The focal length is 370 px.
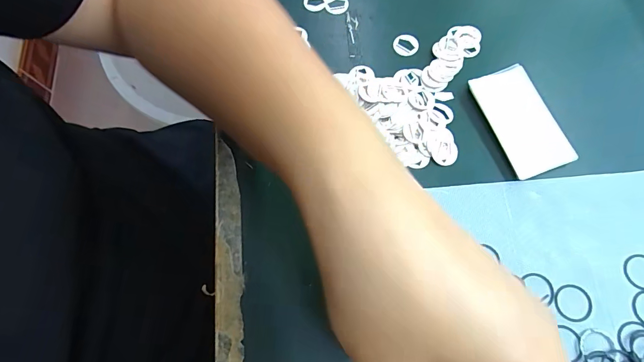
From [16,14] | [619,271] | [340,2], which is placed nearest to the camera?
[16,14]

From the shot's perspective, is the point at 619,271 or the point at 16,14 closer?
the point at 16,14

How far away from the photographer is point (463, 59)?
27.0 cm

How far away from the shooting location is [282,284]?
24.7 cm

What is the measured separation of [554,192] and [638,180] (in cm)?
5.4

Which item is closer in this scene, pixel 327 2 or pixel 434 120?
pixel 434 120

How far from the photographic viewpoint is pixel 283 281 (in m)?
0.248

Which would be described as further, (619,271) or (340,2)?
(340,2)

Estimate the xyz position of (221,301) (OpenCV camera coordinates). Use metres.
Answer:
(-0.061, 0.073, 0.226)

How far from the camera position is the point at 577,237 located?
23.0 centimetres

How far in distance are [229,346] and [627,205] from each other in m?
0.259

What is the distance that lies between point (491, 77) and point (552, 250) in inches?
4.88

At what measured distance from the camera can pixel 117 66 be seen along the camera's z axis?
0.619 m

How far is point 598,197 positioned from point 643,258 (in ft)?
0.139

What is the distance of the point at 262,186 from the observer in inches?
9.89

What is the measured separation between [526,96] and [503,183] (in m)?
0.065

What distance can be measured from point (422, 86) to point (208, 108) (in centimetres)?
14.7

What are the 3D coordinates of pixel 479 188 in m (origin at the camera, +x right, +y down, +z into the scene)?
(0.102, 0.005, 0.241)

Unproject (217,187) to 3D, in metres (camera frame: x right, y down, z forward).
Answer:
(-0.070, 0.004, 0.249)

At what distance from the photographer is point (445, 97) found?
0.863 ft

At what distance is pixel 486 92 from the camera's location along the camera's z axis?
259 mm

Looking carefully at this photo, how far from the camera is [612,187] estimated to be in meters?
0.237

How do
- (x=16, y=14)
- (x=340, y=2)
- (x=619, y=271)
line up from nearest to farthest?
(x=16, y=14)
(x=619, y=271)
(x=340, y=2)
